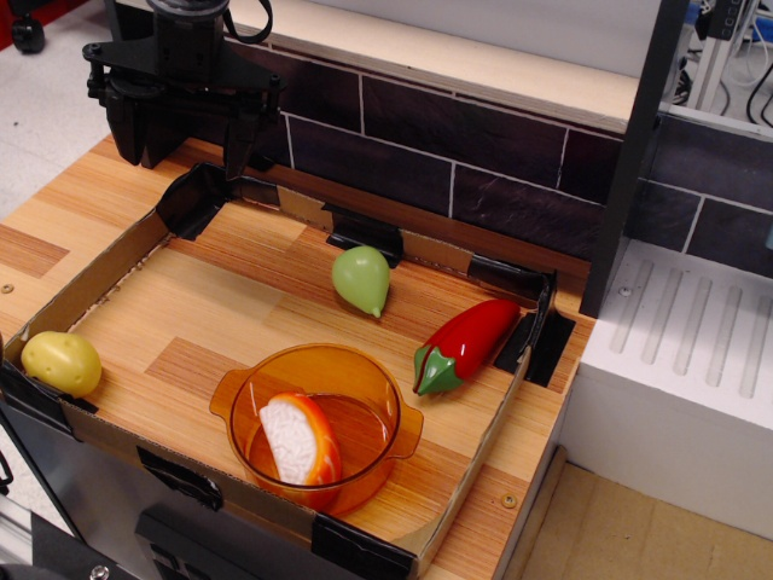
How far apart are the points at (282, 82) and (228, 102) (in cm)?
3.3
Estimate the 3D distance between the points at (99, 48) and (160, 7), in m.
0.060
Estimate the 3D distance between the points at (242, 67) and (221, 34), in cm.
2.2
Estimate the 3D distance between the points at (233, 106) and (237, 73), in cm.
1.9
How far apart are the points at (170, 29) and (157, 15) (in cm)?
0.9
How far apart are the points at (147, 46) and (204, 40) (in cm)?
4.7
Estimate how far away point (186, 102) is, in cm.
39.5
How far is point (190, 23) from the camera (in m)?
0.350
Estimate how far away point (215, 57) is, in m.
0.376
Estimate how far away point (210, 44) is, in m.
0.360
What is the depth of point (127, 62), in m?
0.376
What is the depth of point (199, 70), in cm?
37.1
